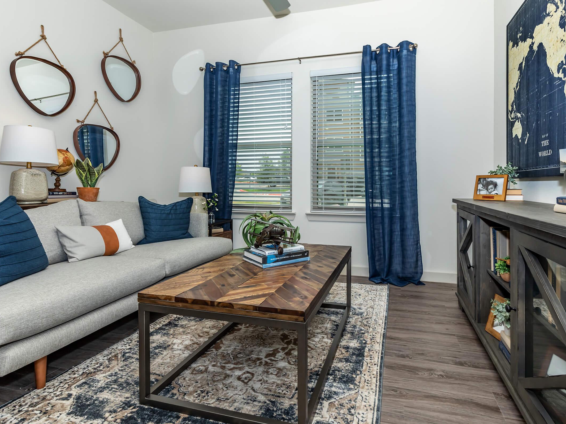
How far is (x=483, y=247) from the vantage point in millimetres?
1952

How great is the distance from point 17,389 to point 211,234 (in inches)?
81.0

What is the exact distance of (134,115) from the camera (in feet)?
12.5

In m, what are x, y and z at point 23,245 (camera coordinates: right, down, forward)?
(-1.37, 0.18, 1.84)

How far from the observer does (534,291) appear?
4.04ft

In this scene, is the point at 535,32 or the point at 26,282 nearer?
the point at 26,282

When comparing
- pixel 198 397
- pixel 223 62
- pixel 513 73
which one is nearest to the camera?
pixel 198 397

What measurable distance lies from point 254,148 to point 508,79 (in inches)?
93.7

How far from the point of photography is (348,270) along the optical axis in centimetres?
235

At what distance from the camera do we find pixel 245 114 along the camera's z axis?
385 cm

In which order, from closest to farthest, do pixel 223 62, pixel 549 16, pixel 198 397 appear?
pixel 198 397 → pixel 549 16 → pixel 223 62

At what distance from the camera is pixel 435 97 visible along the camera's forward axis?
3249 mm

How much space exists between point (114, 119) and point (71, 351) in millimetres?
2418

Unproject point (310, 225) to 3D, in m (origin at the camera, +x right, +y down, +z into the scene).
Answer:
(0.29, 0.14, 3.69)

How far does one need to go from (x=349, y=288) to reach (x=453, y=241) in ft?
4.89

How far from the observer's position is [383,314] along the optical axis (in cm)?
243

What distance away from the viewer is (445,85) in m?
3.22

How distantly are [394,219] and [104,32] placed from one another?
3.32 m

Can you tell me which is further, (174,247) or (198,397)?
(174,247)

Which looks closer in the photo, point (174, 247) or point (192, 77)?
point (174, 247)

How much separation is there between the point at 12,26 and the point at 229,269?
2520 mm

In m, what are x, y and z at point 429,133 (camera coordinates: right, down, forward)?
(1.39, -0.75, 3.29)

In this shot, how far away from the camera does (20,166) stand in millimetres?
2644
